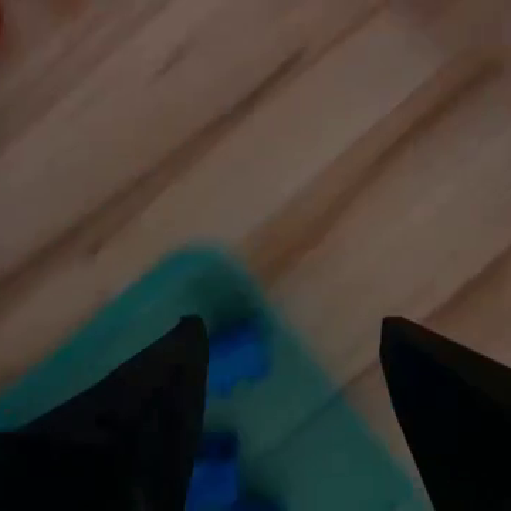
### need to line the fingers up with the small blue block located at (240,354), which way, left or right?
left

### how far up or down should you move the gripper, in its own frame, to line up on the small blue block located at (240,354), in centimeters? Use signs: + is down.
6.0

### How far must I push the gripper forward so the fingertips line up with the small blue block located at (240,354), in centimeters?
9.2

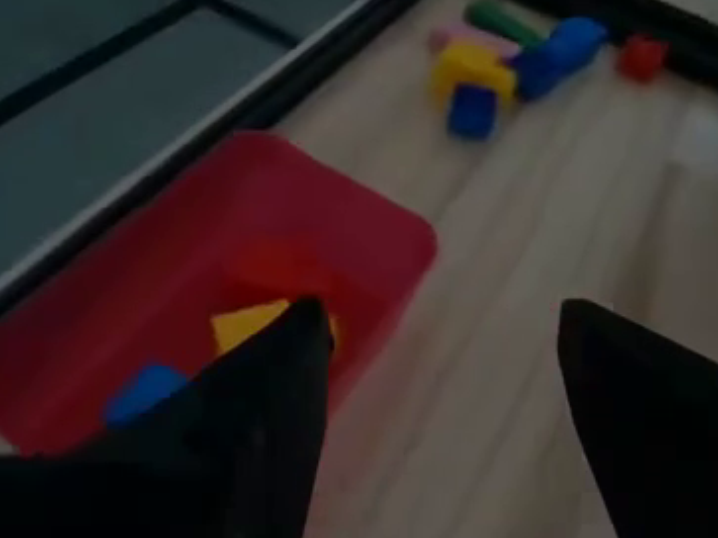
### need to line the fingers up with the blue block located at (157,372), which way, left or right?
left

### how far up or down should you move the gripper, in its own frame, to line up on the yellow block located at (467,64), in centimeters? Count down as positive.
-0.4

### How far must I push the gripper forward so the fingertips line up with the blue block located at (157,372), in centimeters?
14.7

